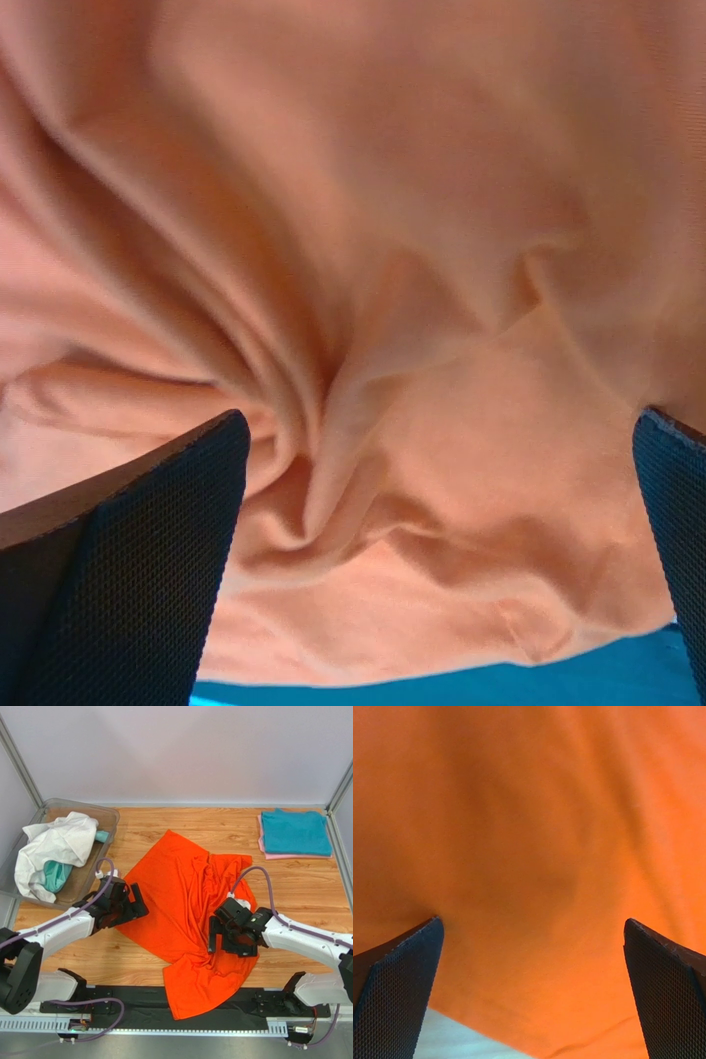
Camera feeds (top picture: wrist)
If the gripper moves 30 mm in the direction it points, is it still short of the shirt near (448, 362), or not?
no
